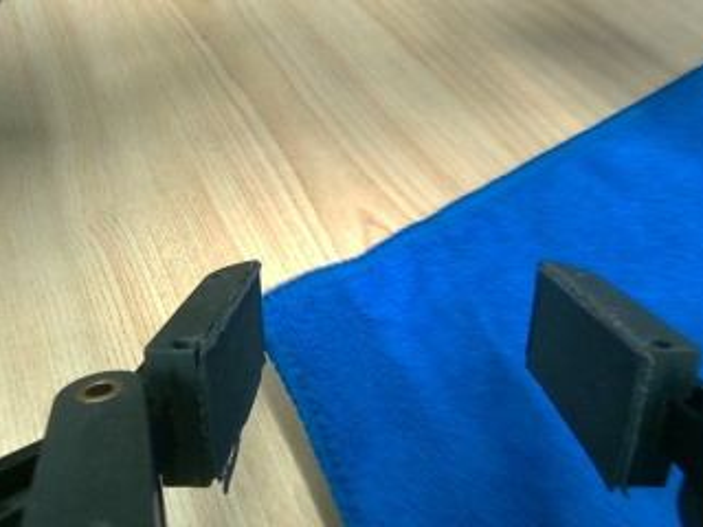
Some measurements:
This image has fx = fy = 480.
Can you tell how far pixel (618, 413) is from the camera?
about 6.8 cm
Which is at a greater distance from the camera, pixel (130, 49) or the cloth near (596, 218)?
pixel (130, 49)
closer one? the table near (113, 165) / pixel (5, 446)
pixel (5, 446)
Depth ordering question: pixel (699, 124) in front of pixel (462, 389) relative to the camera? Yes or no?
no
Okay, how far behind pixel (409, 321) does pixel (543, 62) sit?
about 5.1 cm
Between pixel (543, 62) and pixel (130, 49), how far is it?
about 16.8 cm
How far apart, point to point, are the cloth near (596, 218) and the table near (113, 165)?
about 16.2 cm
